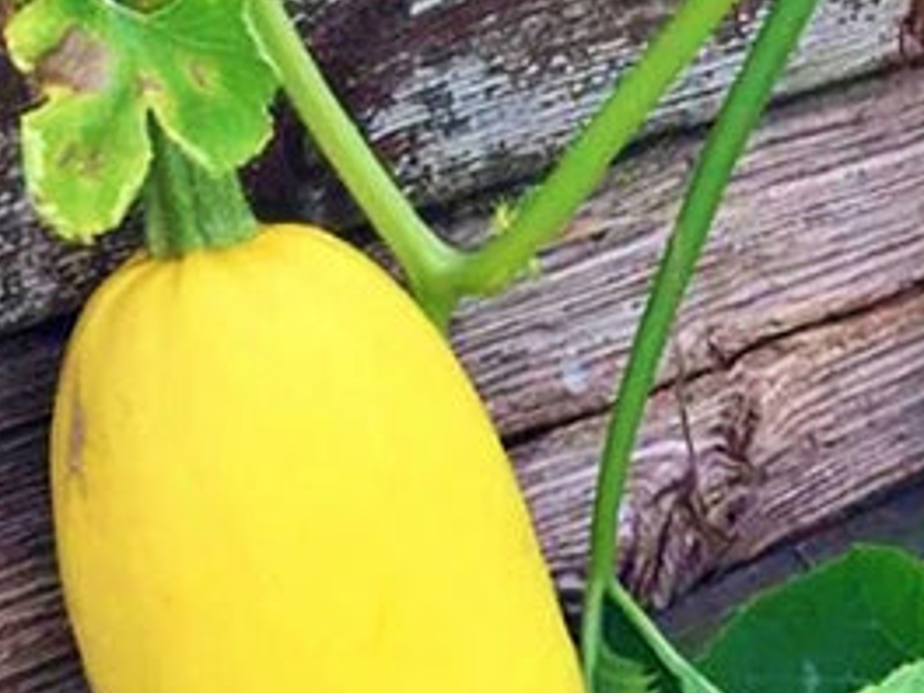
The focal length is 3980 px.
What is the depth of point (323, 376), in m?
1.105
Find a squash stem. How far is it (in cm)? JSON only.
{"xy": [694, 15], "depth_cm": 119.7}
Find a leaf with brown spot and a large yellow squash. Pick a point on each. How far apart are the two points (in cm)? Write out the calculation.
Leaf with brown spot: at (127, 85), depth ≈ 104.0 cm
Large yellow squash: at (330, 621), depth ≈ 109.6 cm
Difference across the image ≈ 15.5 cm
Depth difference = 109.6 − 104.0 = 5.6 cm
Distance = √(difference across the image² + depth difference²) = √(15.5² + 5.6²) = 16.5 cm
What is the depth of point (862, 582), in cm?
129.0
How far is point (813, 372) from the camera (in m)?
1.441
